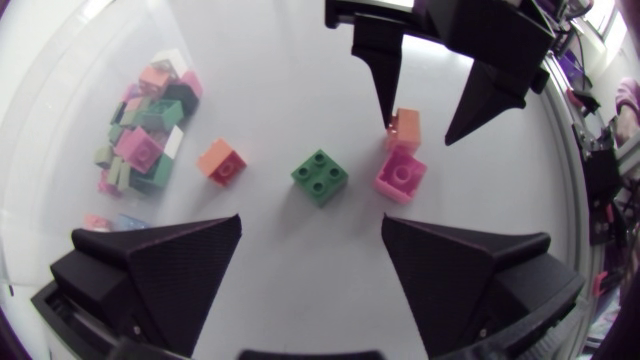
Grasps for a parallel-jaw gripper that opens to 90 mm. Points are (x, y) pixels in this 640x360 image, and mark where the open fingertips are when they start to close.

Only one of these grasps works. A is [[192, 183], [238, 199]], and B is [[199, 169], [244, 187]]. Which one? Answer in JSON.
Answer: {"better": "B", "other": "slips"}

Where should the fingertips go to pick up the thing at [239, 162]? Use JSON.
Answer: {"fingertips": [[194, 189], [257, 141]]}

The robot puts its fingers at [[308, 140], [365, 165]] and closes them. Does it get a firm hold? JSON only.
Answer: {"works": false, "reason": "slips"}

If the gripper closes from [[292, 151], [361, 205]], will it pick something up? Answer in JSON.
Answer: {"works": true}

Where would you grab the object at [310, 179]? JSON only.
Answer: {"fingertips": [[295, 204], [344, 159]]}

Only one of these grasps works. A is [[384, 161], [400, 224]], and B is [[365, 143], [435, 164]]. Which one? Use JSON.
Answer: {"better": "B", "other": "finger_hits_object"}

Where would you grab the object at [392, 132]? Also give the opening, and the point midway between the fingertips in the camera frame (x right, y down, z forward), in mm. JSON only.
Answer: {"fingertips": [[371, 153], [433, 169]], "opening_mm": 55, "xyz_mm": [76, -1, 176]}

